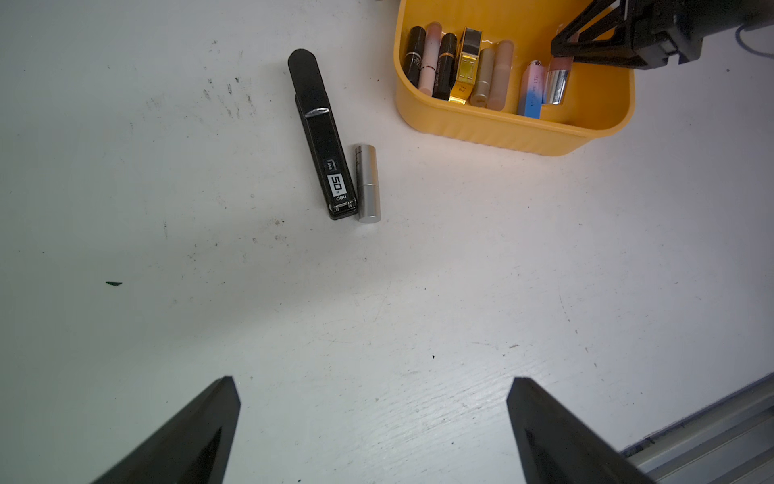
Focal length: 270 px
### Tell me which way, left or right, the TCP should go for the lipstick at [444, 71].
right

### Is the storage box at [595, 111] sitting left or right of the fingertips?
right

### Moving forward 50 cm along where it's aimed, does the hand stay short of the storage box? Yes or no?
No.

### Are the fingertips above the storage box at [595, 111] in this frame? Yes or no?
No.

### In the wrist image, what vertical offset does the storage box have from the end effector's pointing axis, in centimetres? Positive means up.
+7.0

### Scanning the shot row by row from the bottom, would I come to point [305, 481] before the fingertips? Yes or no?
Yes.

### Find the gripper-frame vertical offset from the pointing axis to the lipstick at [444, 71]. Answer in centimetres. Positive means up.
+10.7

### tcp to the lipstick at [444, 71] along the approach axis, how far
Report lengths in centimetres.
29.3

